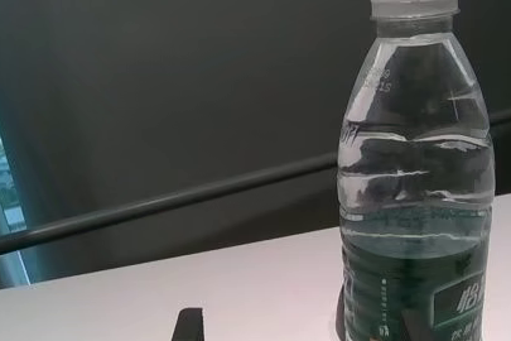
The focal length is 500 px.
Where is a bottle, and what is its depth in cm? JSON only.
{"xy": [414, 152], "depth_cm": 16.5}
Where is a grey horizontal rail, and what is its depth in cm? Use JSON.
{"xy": [106, 217], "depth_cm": 65.6}
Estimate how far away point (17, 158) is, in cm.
72.3
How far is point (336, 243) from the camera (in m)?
0.421
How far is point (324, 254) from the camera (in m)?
0.408
